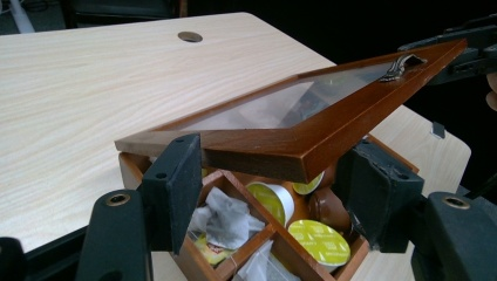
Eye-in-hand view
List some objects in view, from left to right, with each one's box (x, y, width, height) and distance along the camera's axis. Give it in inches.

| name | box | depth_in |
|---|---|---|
| white tea bag | [189, 206, 23, 27] | 8.0 |
| yellow tea packet | [195, 233, 39, 34] | 7.1 |
| white tea bag | [206, 187, 58, 62] | 7.6 |
| brown coffee capsule | [308, 187, 44, 47] | 9.6 |

